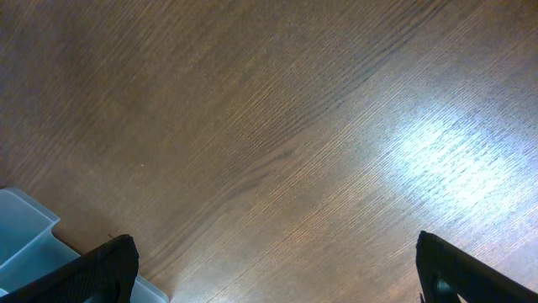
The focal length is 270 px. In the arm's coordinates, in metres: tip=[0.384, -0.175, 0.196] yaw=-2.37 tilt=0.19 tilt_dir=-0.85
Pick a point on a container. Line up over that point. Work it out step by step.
Container: pixel (21, 228)
Spot straight below the gripper: (265, 137)
Error right in the picture ≈ -0.274 m
Error up in the picture ≈ -0.103 m
Picture right, in the arm's axes = (cos(yaw), sin(yaw)) = (cos(-2.37), sin(-2.37)) = (-0.717, -0.697)
Picture up, in the arm's axes = (-sin(yaw), cos(yaw)) = (0.697, -0.717)
Move = error right × picture right + error up × picture up = -0.274 × (-0.717, -0.697) + (-0.103) × (0.697, -0.717) = (0.125, 0.265) m
Goal = tip + move = (0.384, -0.175) + (0.125, 0.265) = (0.509, 0.090) m
Length of the move = √(0.125² + 0.265²) = 0.293 m
Lined up before moving (within 0.02 m)? 0.293 ≥ 0.02, so no
